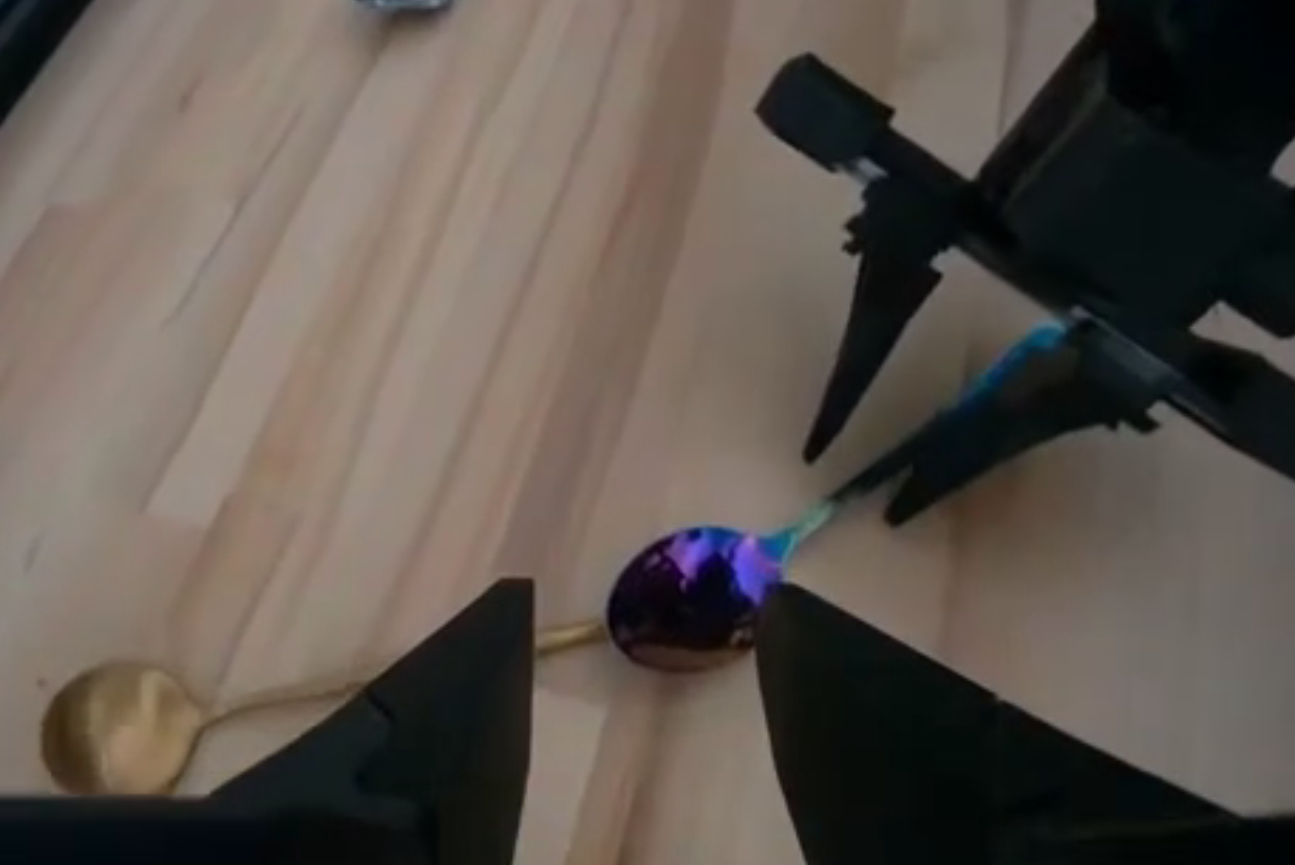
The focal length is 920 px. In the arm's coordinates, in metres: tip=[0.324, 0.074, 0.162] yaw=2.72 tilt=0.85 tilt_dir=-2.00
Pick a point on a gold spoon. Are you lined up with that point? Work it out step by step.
Gold spoon: at (128, 721)
Spot straight below the gripper: (613, 835)
Gap right in the picture ≈ -0.137 m
Gap up in the picture ≈ 0.026 m
Picture right, in the arm's axes = (cos(yaw), sin(yaw)) = (cos(2.72), sin(2.72)) = (-0.912, 0.409)
Picture up, in the arm's axes = (-sin(yaw), cos(yaw)) = (-0.409, -0.912)
Move = gap right × picture right + gap up × picture up = -0.137 × (-0.912, 0.409) + 0.026 × (-0.409, -0.912) = (0.114, -0.080) m
Target = tip + move = (0.324, 0.074) + (0.114, -0.080) = (0.438, -0.006) m
Distance to move = √(0.114² + (-0.080)²) = 0.139 m
Lined up (within 0.02 m)? 0.139 ≥ 0.02, so no
